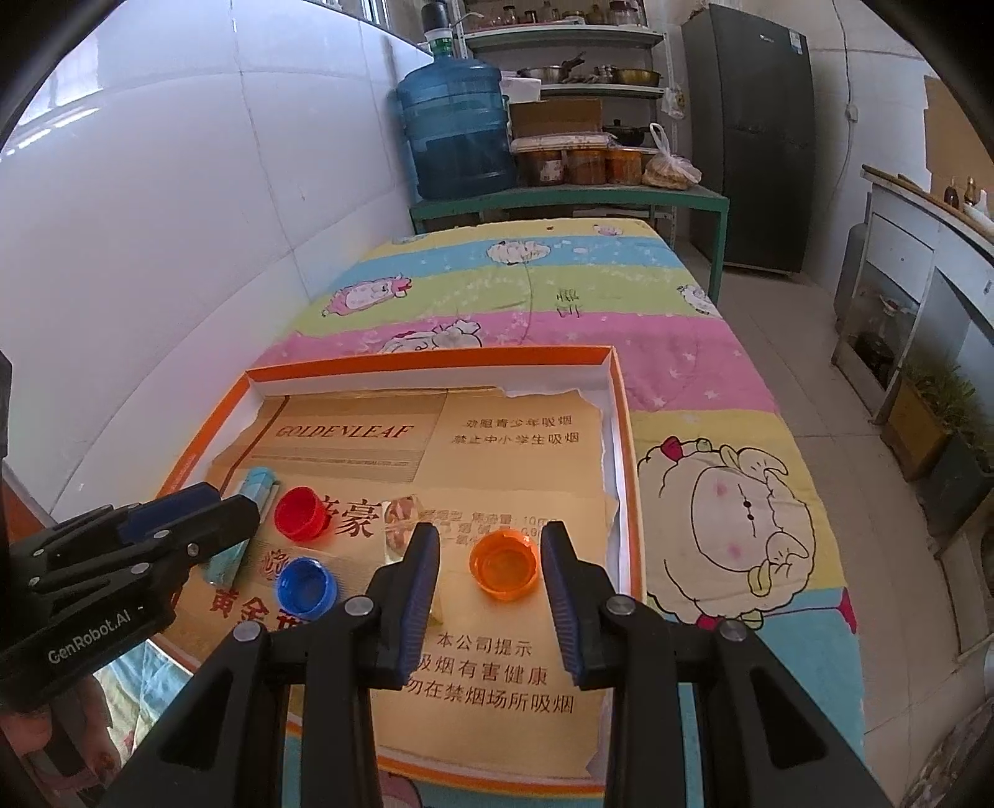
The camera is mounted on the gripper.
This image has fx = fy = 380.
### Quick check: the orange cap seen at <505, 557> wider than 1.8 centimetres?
Yes.

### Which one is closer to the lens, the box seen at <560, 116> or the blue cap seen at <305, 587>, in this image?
The blue cap.

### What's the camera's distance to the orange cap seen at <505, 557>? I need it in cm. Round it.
16 centimetres.

